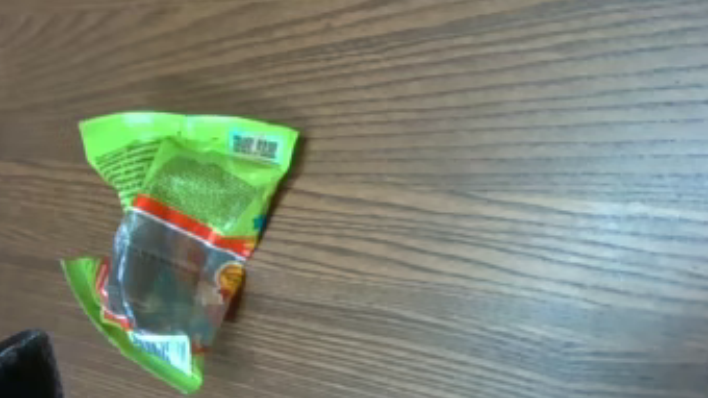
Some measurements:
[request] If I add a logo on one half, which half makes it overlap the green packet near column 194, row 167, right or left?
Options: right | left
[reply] left
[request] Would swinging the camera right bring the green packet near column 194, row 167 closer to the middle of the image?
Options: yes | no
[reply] no
